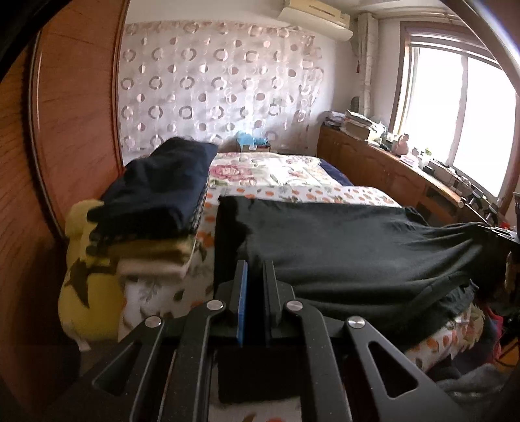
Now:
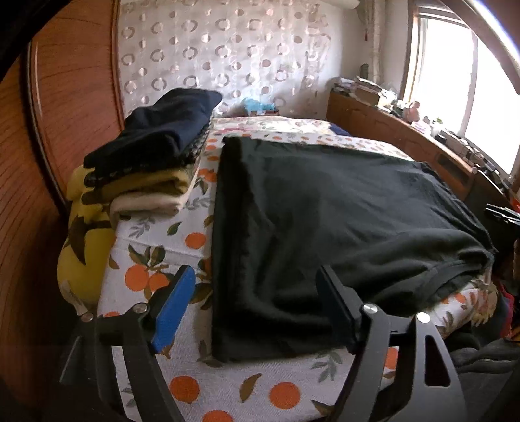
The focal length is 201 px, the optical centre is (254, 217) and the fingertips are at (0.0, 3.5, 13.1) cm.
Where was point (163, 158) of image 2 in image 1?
[167, 231]
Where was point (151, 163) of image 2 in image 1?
[155, 233]
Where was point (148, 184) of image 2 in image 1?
[153, 253]
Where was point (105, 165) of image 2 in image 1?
[110, 226]
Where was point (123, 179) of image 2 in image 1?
[129, 245]
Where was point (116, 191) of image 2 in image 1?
[123, 253]
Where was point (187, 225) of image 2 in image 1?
[191, 292]
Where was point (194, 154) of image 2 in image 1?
[195, 227]
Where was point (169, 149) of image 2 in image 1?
[173, 225]
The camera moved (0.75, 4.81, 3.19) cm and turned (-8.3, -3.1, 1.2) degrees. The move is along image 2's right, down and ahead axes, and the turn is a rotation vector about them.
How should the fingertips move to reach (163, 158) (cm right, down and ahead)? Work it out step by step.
In image 1: (167, 231)
Lens distortion: too large to triangulate
Estimated depth ≈ 18.8 cm
Right of the camera ≈ -9.4 cm
Down from the camera ≈ -6.2 cm
From the fingertips = (right, down, depth) - fingertips = (-9.4, -6.2, 18.8) - (0.0, 3.5, 13.1) = (-9.4, -9.7, 5.7) cm
Between the fingers? no
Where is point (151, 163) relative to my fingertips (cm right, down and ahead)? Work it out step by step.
In image 1: (155, 233)
Lens distortion: too large to triangulate
Estimated depth ≈ 19.1 cm
Right of the camera ≈ -11.1 cm
Down from the camera ≈ -5.8 cm
From the fingertips = (right, down, depth) - fingertips = (-11.1, -5.8, 19.1) - (0.0, 3.5, 13.1) = (-11.1, -9.3, 6.0) cm
Between the fingers? no
